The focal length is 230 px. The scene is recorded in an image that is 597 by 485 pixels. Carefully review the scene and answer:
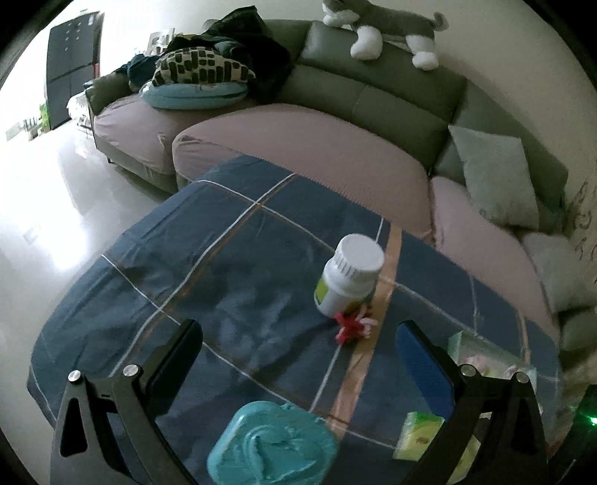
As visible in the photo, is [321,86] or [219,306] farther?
[321,86]

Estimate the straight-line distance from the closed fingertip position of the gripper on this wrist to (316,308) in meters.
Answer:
0.145

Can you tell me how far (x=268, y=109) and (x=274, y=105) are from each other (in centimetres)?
13.0

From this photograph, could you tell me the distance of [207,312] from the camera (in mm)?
236

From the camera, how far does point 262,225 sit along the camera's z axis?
31.9 centimetres

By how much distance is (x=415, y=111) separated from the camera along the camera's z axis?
0.697 m

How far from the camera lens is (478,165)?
0.572m

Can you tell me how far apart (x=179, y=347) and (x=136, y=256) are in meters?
0.225

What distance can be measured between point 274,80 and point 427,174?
0.750m

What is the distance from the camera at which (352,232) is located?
365 millimetres

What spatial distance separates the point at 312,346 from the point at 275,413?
0.115 meters

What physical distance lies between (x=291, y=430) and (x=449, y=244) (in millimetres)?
517

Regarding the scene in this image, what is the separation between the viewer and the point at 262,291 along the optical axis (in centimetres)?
26.7

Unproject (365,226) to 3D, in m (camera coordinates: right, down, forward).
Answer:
(0.118, -0.052, 0.383)

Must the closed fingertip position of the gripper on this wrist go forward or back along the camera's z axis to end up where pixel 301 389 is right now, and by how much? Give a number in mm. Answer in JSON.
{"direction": "forward", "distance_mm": 79}

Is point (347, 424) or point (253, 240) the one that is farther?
point (253, 240)

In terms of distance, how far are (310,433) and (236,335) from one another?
13.5cm

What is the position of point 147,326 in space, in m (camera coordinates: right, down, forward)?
(-0.162, 0.075, 0.200)

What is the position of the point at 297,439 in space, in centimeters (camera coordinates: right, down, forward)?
(0.0, 12.2, 11.8)

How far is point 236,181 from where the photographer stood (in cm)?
37.1

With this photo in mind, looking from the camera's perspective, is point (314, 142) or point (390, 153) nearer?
point (314, 142)

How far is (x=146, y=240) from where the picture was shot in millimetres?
256

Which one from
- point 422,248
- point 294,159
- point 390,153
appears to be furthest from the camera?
point 390,153

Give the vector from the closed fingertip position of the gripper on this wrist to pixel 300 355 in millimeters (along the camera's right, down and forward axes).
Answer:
(3, 72, 101)

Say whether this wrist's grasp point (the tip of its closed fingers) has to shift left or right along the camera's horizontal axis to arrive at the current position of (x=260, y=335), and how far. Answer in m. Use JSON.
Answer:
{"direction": "left", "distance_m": 0.040}

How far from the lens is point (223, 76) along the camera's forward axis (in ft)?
1.984

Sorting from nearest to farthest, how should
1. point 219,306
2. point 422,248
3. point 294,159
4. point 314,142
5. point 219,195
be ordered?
point 219,306, point 219,195, point 422,248, point 294,159, point 314,142
